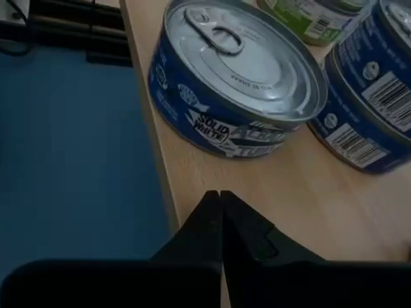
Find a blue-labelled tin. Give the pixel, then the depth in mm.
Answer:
(235, 78), 116 mm

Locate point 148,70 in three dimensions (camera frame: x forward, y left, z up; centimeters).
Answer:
(14.3, 3.0, 4.3)

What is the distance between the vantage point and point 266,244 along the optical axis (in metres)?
0.065

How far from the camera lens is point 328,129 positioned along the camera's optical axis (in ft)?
0.547

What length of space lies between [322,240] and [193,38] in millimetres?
108

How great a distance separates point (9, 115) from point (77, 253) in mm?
149

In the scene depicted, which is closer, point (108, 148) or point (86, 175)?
point (86, 175)

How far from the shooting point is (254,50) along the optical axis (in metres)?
0.133

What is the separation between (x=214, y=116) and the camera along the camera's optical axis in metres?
0.113

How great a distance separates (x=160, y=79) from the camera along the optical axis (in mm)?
122

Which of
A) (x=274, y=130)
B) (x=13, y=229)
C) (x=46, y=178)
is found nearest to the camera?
(x=274, y=130)

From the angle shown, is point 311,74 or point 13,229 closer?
point 311,74

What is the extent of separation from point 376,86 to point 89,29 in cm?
32.2

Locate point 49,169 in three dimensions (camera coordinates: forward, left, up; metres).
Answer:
(0.242, 0.140, -0.014)

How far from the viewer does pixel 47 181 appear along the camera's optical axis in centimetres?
23.6

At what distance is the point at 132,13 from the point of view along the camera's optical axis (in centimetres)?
16.6

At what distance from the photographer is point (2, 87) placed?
0.265 meters

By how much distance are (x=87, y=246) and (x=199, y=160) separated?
0.499 ft
